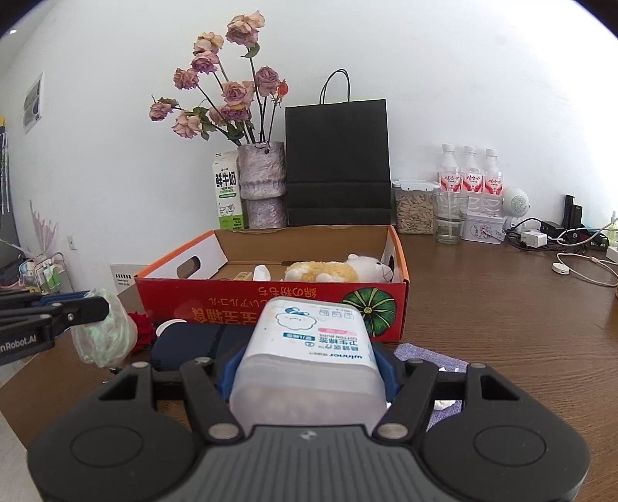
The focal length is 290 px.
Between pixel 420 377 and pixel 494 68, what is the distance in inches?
34.16

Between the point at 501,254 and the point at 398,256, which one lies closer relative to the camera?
the point at 398,256

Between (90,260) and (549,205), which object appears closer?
(549,205)

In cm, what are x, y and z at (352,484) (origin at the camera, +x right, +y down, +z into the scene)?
(0.7, 3.6, 4.0)

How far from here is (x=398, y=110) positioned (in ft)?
2.08

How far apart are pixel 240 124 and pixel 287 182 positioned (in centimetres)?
20.1

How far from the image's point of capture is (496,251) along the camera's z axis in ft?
1.72

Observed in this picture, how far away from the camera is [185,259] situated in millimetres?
430

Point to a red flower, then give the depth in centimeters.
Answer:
[144, 328], 29.9 centimeters

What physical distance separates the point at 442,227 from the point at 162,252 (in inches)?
38.81

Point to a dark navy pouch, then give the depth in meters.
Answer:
(193,344), 0.245 meters

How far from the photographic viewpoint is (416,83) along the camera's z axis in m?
0.59

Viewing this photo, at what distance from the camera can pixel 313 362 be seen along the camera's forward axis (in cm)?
9.9

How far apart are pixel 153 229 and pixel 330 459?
1.16m

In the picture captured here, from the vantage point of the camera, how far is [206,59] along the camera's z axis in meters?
0.46

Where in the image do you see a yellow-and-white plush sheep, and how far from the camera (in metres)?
[336,270], 0.326 metres

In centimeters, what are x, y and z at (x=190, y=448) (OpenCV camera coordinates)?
(-2.4, 3.4, 4.7)

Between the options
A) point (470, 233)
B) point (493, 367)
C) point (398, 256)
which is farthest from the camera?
point (470, 233)

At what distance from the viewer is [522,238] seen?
559 mm

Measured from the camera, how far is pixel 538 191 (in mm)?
599
